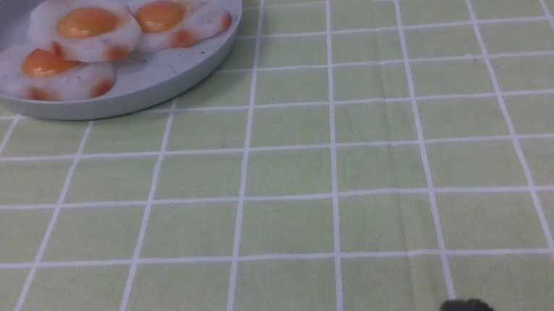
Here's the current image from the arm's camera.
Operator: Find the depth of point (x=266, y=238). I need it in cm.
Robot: Point (x=266, y=238) sits 31.6 centimeters from the camera.
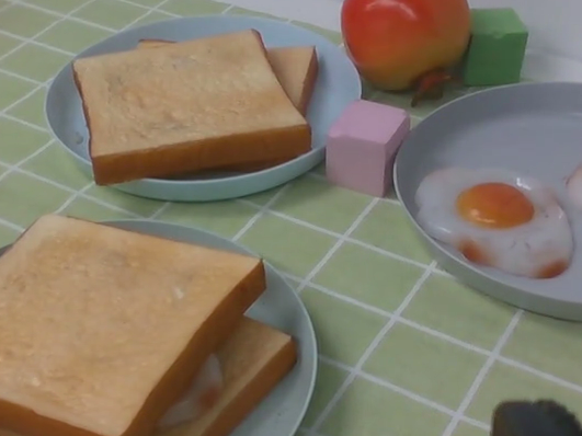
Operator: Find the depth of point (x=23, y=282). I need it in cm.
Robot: Point (x=23, y=282) sits 43.0 centimeters from the camera.
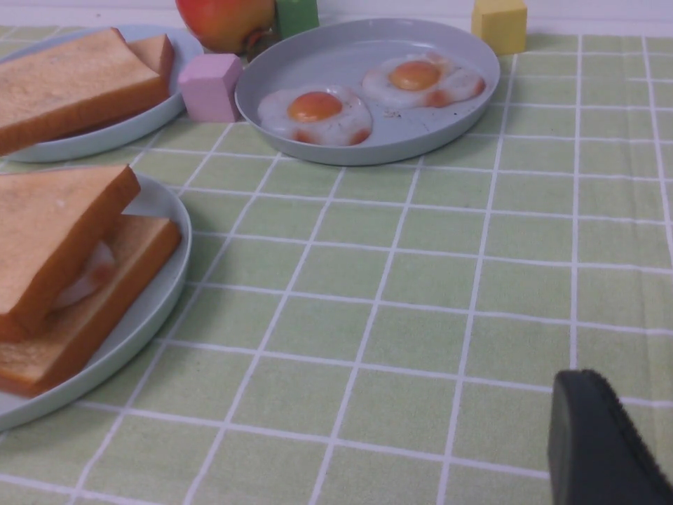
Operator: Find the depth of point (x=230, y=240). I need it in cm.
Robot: Point (x=230, y=240) sits 37.7 centimeters from the camera.
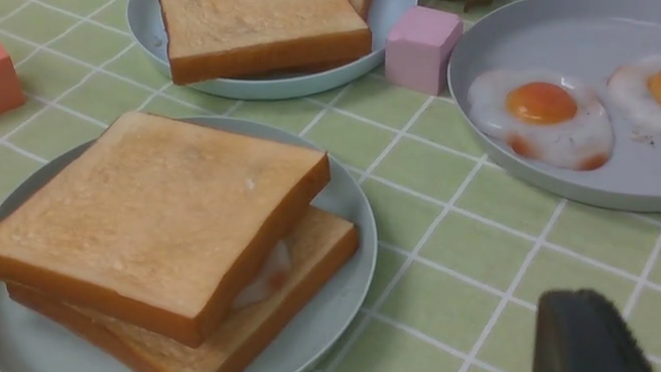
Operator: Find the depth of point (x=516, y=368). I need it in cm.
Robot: Point (x=516, y=368) sits 39.7 centimeters from the camera.
